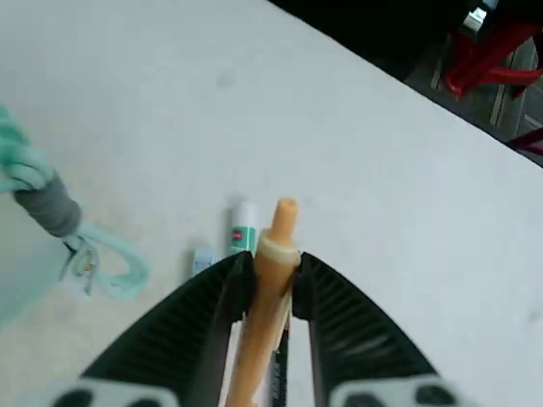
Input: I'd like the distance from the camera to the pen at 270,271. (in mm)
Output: 131 mm.
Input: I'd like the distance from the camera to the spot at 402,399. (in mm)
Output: 75 mm.
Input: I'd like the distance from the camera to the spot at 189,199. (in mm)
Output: 379 mm.
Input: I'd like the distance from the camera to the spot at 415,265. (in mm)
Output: 434 mm.
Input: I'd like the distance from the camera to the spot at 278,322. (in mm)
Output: 144 mm.
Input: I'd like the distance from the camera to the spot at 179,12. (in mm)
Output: 398 mm.
